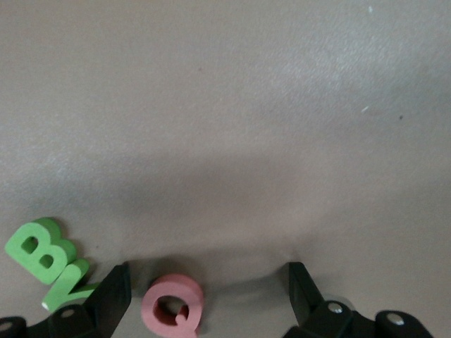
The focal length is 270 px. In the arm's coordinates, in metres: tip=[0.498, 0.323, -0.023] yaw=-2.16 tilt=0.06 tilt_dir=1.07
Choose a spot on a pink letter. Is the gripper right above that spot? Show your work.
Pink letter: at (182, 325)
Where the gripper would land: (209, 269)
Offset right in the image: about -0.012 m
Offset up in the image: about -0.021 m
Image right, in the arm's axes = (cos(yaw), sin(yaw)) = (cos(-2.16), sin(-2.16)) = (-0.556, -0.831)
Image up, in the arm's axes = (-sin(yaw), cos(yaw)) = (0.831, -0.556)
Move = offset right * image right + offset up * image up = -0.012 * (-0.556, -0.831) + (-0.021) * (0.831, -0.556) = (-0.011, 0.022) m
Goal = tip + move = (0.498, 0.323) + (-0.011, 0.022) = (0.487, 0.345) m
Distance to move = sqrt((-0.011)^2 + 0.022^2) = 0.025 m
Lined up (within 0.02 m)? 0.025 >= 0.02, so no
